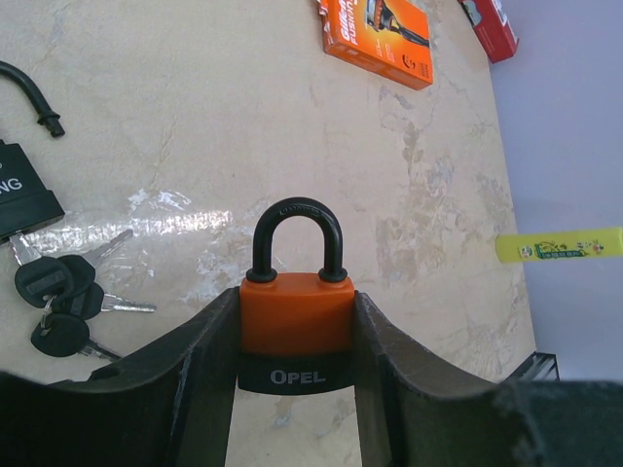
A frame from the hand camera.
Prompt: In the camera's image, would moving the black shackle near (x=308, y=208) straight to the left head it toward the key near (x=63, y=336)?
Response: yes

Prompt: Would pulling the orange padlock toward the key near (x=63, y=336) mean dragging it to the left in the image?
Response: yes

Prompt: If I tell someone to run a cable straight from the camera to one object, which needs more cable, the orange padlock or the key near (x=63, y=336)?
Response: the key

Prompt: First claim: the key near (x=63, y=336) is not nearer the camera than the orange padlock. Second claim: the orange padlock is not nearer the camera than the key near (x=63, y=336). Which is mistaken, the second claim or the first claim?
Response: the second claim

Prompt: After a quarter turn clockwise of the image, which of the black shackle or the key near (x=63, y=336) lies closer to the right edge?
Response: the black shackle

